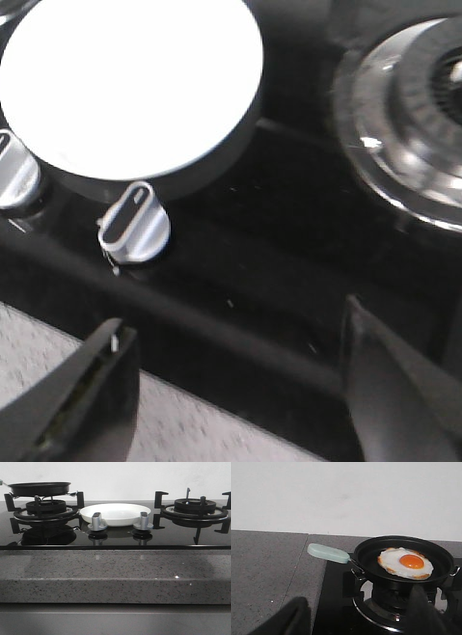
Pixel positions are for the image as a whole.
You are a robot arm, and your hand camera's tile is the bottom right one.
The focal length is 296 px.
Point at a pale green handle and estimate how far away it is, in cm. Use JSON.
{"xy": [328, 552], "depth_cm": 43.1}
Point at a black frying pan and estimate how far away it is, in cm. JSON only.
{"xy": [404, 584], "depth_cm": 41.5}
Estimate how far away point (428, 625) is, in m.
0.10
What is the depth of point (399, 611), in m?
0.47
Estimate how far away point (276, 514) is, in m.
0.73
